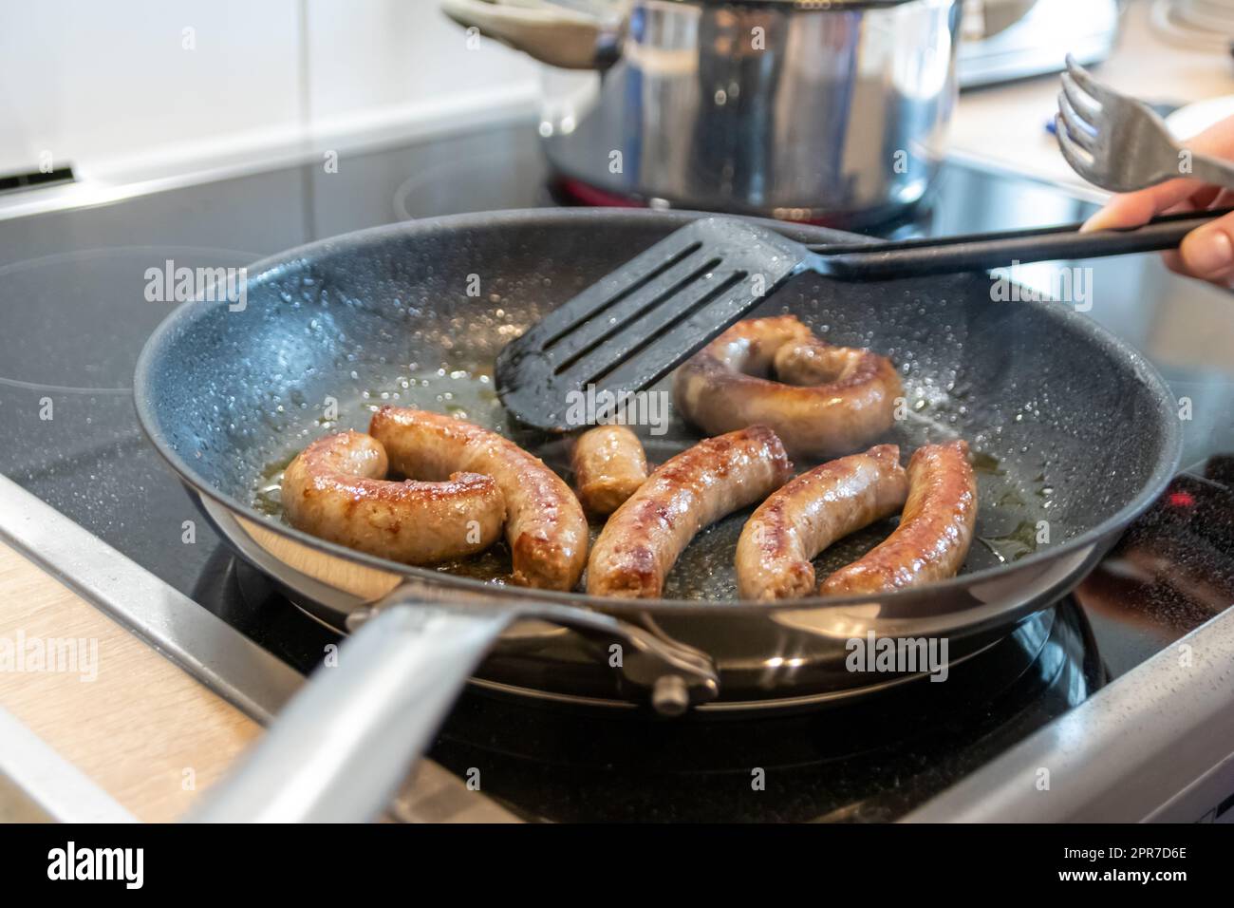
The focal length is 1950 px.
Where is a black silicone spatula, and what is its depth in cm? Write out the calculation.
Location: (728, 290)
Edge pixels: (501, 358), (1222, 210)
Size in pixels = sqrt((1222 - 501)^2 + (358 - 210)^2) = 736 px
Real size ≈ 21.3 cm
Depth = focal length * real size / size in pixels = 1950 * 21.3 / 736 = 56.4 cm
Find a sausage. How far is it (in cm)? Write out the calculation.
Location: (801, 394)
Edge pixels: (678, 372), (895, 404)
Size in pixels = sqrt((895 - 678)^2 + (404 - 372)^2) = 219 px
Real size ≈ 6.5 cm
Depth = focal length * real size / size in pixels = 1950 * 6.5 / 219 = 57.9 cm
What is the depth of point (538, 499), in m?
0.514
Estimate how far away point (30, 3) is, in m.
0.714
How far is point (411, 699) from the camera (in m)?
0.362
